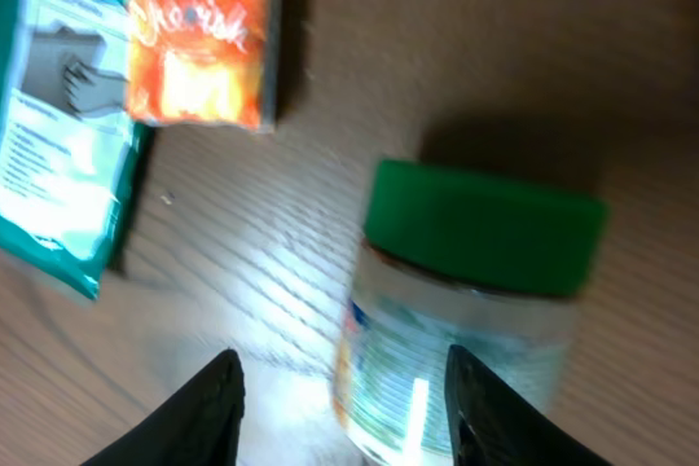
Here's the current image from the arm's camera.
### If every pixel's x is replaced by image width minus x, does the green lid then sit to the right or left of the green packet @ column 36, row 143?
Left.

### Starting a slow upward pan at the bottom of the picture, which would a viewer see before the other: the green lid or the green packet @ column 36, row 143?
The green lid.

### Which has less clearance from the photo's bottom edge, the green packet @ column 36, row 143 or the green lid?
The green lid.

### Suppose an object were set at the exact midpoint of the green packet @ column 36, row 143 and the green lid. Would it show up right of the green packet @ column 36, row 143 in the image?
Yes.

